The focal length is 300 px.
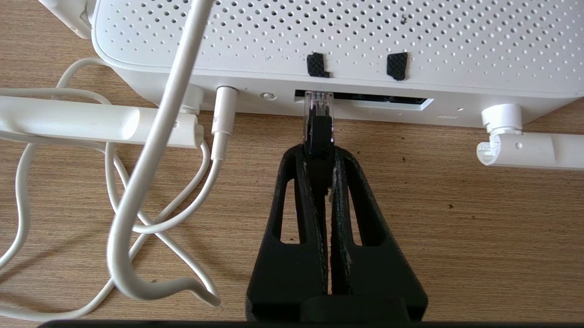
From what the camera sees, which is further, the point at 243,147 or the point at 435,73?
the point at 243,147

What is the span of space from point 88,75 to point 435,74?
6.41 inches

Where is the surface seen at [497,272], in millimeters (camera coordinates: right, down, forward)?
(92, 48, 132)

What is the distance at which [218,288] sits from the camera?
0.13 m

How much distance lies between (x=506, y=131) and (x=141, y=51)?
0.490 ft

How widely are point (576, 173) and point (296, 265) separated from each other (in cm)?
15.6

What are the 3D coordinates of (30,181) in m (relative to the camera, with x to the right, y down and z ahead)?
(-0.121, 0.006, 0.133)

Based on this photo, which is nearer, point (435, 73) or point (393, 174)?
point (435, 73)

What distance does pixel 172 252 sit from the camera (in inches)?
5.09

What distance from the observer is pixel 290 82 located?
114 millimetres

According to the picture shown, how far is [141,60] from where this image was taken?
11.0 centimetres

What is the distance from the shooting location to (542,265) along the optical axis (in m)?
0.13

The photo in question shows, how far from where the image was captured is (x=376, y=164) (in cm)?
14.2

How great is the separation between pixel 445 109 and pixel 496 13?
4.1 cm

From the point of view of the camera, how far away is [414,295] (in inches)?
2.72

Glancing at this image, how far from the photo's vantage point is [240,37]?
0.369 ft

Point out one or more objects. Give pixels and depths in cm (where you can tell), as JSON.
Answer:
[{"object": "router", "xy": [346, 41], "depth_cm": 11.3}, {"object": "ethernet cable", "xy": [318, 132]}]
